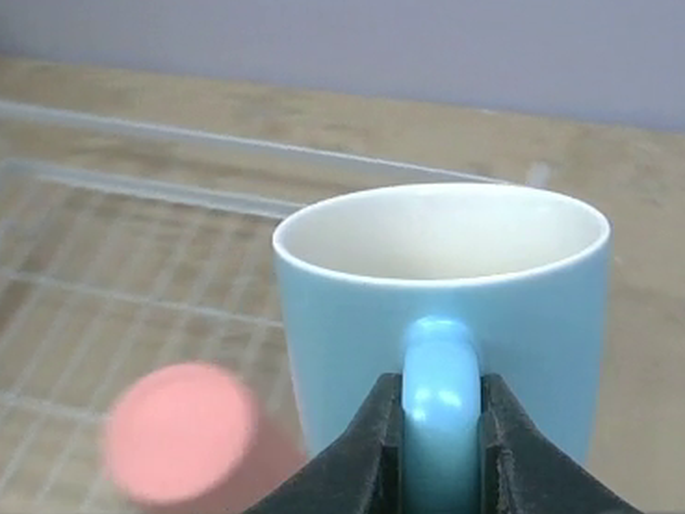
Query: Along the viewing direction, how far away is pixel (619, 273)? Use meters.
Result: 0.512 m
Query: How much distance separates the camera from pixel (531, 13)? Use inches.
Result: 21.8 in
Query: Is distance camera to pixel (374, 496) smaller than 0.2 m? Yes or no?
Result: yes
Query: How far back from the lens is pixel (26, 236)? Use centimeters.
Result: 60.6 cm
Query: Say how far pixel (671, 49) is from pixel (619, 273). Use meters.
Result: 0.180 m
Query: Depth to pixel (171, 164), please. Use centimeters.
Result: 63.6 cm
